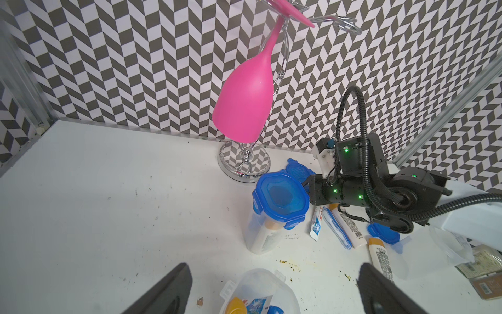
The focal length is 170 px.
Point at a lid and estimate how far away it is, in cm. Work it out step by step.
Location: (279, 194)
Edges: (256, 185), (306, 211)
Apparent span = √((306 - 256)² + (211 - 185)²) = 56 px
Physical span ≈ 8.2 cm
Depth = focal length · physical span / apparent span = 170 · 8.2 / 56 = 24.9 cm
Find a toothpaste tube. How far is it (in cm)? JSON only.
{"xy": [318, 217], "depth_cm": 44.6}
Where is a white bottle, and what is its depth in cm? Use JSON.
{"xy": [379, 254], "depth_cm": 40.4}
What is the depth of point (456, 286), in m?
0.44
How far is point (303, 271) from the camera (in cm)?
35.1
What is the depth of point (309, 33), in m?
0.42
